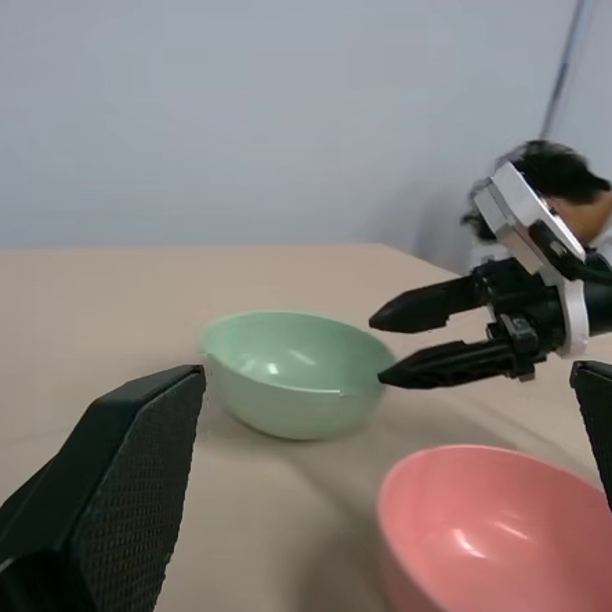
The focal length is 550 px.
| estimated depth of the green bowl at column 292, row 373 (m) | 0.439 |
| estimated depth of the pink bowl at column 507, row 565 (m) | 0.290 |
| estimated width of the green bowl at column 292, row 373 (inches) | 4.5 |
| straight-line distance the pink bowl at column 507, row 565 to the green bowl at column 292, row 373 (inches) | 8.6 |
